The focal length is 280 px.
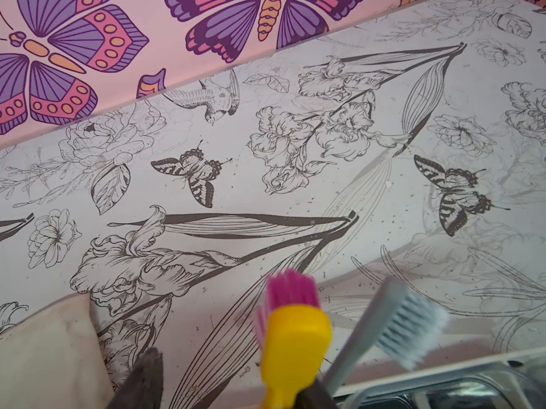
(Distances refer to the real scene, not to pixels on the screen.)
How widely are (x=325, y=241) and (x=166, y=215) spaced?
0.159 m

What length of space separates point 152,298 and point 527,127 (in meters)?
0.431

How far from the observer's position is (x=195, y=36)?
1.300 ft

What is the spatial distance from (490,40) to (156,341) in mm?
567

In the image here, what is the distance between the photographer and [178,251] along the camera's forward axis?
0.256 metres

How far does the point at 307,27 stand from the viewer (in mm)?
489

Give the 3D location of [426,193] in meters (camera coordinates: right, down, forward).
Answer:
(0.148, -0.011, 0.309)

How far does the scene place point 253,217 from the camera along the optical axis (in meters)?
0.282

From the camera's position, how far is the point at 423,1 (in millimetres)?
573

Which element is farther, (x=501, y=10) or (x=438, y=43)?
(x=501, y=10)

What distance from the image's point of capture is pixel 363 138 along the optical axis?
13.71 inches

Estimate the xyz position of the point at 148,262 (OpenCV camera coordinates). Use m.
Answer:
(-0.118, 0.052, 0.248)

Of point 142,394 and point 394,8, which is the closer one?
point 142,394

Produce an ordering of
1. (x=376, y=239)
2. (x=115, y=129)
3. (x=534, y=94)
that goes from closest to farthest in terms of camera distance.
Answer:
(x=376, y=239), (x=115, y=129), (x=534, y=94)

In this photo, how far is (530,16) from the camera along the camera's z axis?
49.5 centimetres

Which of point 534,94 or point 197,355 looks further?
point 534,94

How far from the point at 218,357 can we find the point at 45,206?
9.64 inches

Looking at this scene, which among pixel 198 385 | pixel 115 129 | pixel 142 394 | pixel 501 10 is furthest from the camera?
pixel 501 10

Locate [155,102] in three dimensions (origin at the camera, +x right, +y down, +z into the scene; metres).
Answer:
(-0.167, -0.136, 0.374)

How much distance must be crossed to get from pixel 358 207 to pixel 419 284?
0.263ft

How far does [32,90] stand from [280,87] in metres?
0.335

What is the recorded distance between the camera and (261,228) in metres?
0.276

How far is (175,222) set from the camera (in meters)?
0.273
